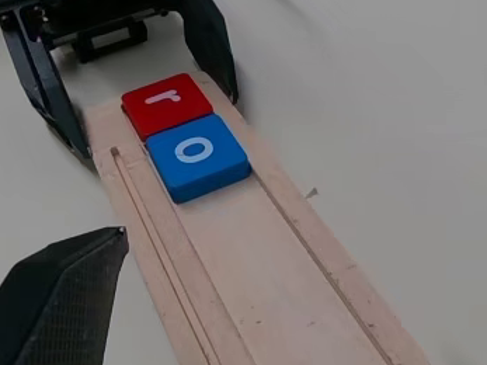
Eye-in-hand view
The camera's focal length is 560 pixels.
The red tile at [171, 101] sits, compared with the wooden tray at [299, 364], to the left in the photo.
In this picture, the wooden tray at [299, 364] is positioned, with respect to the blue tile at [199, 157], to the right.
Looking at the image, the red tile at [171, 101] is positioned relative to the blue tile at [199, 157] in this vertical direction: up.
The way the wooden tray at [299, 364] must go, vertically in the frame, to land at the red tile at [171, 101] is up.
